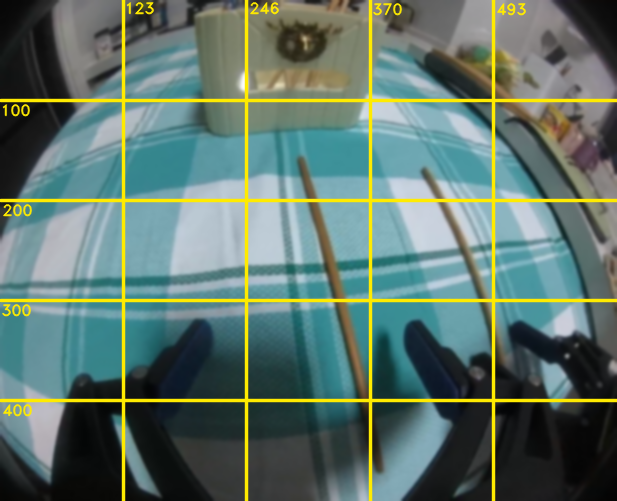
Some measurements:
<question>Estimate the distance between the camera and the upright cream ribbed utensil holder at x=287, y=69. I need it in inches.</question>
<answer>5.9 inches</answer>
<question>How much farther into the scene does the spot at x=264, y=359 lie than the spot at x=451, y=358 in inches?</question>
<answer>1.7 inches</answer>
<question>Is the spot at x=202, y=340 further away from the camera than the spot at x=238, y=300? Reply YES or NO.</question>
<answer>NO</answer>
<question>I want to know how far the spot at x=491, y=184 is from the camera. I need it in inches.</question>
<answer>8.8 inches</answer>
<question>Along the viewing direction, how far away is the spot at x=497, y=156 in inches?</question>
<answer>10.6 inches</answer>
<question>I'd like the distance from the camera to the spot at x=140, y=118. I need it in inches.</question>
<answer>8.5 inches</answer>
